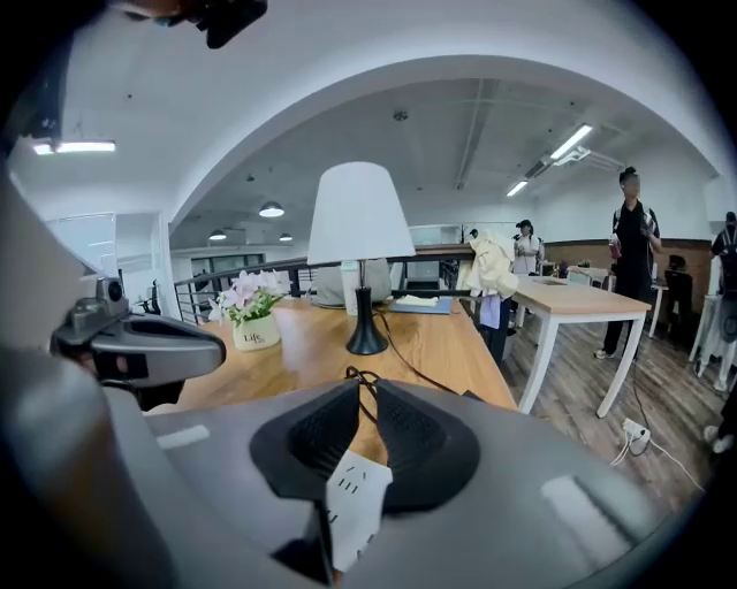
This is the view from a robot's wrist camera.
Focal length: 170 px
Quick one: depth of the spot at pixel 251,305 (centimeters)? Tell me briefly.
The spot at pixel 251,305 lies at roughly 33.1cm from the camera.
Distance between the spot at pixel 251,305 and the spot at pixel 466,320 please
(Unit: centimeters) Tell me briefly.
The distance separating the spot at pixel 251,305 and the spot at pixel 466,320 is roughly 57.0cm.
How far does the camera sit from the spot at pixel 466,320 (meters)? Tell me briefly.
Along the camera's viewing axis, the spot at pixel 466,320 is 0.482m out.
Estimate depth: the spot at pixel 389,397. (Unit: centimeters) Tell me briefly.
From the viewpoint of this photo, the spot at pixel 389,397 is 9.1cm away.
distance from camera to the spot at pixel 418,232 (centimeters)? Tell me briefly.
From where the picture was taken, the spot at pixel 418,232 is about 520.9cm away.
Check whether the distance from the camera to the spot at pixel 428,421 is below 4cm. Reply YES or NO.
NO
